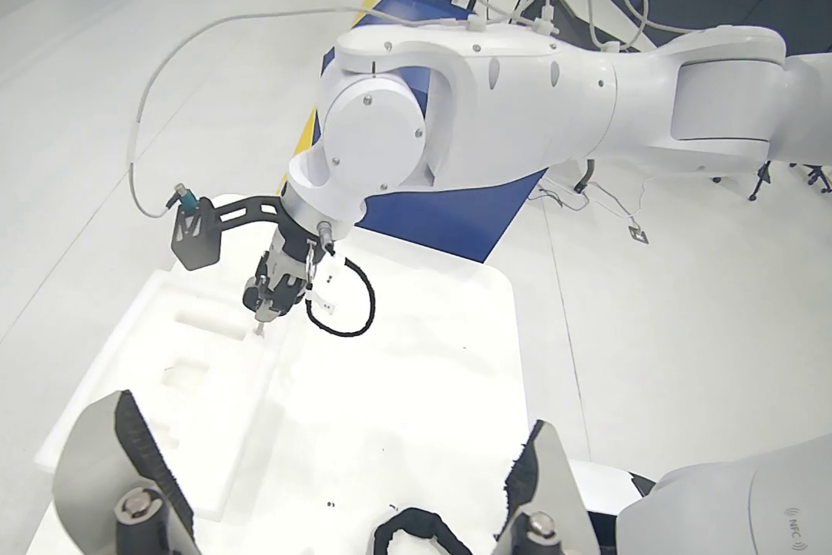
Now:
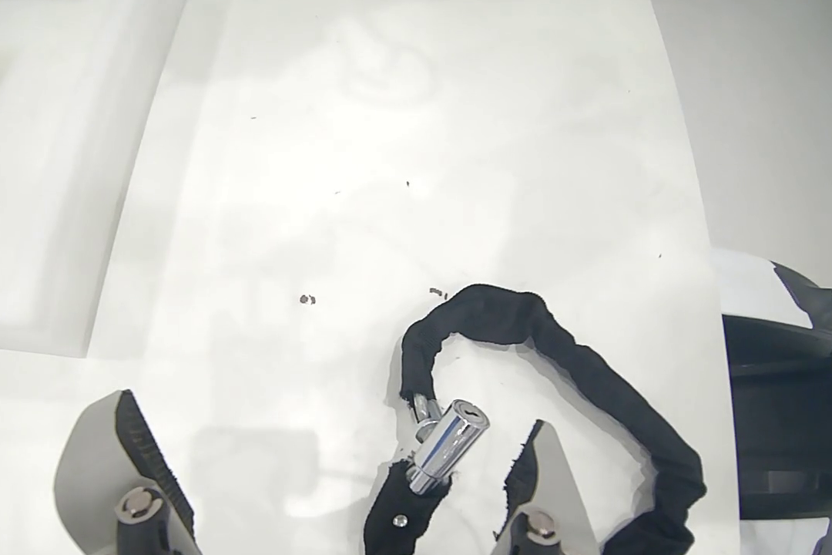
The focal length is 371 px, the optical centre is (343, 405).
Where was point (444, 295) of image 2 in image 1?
[396, 510]
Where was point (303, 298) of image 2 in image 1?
[328, 503]
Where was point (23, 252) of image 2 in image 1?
[213, 474]
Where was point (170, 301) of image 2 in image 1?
[265, 497]
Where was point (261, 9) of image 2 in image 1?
[321, 347]
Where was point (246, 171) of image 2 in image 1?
[307, 435]
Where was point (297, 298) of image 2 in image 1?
[326, 503]
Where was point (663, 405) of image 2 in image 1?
out of view
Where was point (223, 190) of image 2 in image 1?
[295, 443]
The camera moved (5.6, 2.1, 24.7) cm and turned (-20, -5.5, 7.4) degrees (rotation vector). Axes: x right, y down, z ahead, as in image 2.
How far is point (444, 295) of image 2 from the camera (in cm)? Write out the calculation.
Match in image 1: (396, 510)
Lens distortion: small
Without the rotation = (396, 510) rotated by (20, 5.5, -7.4) degrees = (436, 369)
Parallax in y = 369 - 295 = 74 px
Pixels from centre = 369 - 405 = -36 px
Depth = (focal length × move down - pixels from centre × move ahead) / parallax = (371 × 2.1 - (-36) × 24.7) / 74 = (779.1 - (-889.2)) / 74 = 1668.3 / 74 = 22.5 cm
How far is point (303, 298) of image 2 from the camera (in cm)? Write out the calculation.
Match in image 1: (328, 503)
Lens distortion: small
Without the rotation = (328, 503) rotated by (20, 5.5, -7.4) degrees = (368, 370)
Parallax in y = 370 - 298 = 72 px
Pixels from centre = 370 - 405 = -35 px
Depth = (focal length × move down - pixels from centre × move ahead) / parallax = (371 × 2.1 - (-35) × 24.7) / 72 = (779.1 - (-864.5)) / 72 = 1643.6 / 72 = 22.8 cm
